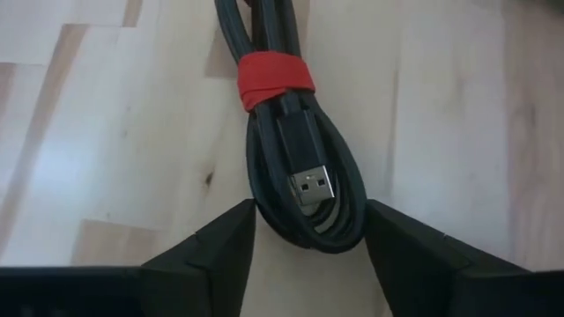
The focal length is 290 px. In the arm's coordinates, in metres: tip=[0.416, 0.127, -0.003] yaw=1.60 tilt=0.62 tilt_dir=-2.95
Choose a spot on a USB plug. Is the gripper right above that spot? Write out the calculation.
USB plug: at (310, 187)
Where the gripper would land: (310, 209)
Offset right in the image ≈ 0.001 m
Offset up in the image ≈ 0.007 m
Image right, in the arm's axes = (cos(yaw), sin(yaw)) = (cos(1.60), sin(1.60)) = (-0.029, 1.000)
Image up, in the arm's axes = (-sin(yaw), cos(yaw)) = (-1.000, -0.029)
Move = offset right · image right + offset up · image up = 0.001 · (-0.029, 1.000) + 0.007 · (-1.000, -0.029) = (-0.007, 0.001) m
Goal = tip + move = (0.416, 0.127) + (-0.007, 0.001) = (0.409, 0.128) m
Length of the move = √((-0.007)² + 0.001²) = 0.007 m
Lined up (within 0.02 m)? 0.007 < 0.02, so yes
